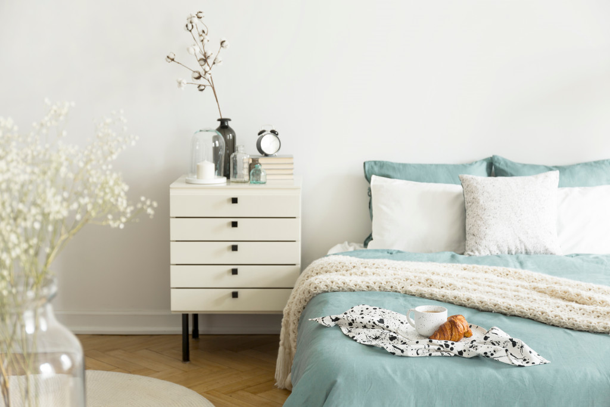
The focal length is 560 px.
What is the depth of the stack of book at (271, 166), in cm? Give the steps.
Edges: (249, 166), (293, 166)
True size: about 22.1 cm
Size in the image = 293 - 249 = 44 px
Distance from the camera = focal length * true size / size in the image = 560 * 22.1 / 44 = 281.3 cm
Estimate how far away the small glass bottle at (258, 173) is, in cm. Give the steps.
Edges: (257, 163), (257, 184)
True size: about 9.9 cm
Size in the image = 184 - 163 = 21 px
Distance from the camera = focal length * true size / size in the image = 560 * 9.9 / 21 = 264.0 cm
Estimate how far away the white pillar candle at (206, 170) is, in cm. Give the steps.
Edges: (205, 160), (205, 179)
True size: about 9.1 cm
Size in the image = 179 - 160 = 19 px
Distance from the camera = focal length * true size / size in the image = 560 * 9.1 / 19 = 268.2 cm
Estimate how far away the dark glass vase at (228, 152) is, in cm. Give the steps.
Edges: (219, 118), (229, 178)
True size: about 31.0 cm
Size in the image = sqrt((229 - 219)^2 + (178 - 118)^2) = 61 px
Distance from the camera = focal length * true size / size in the image = 560 * 31.0 / 61 = 284.6 cm
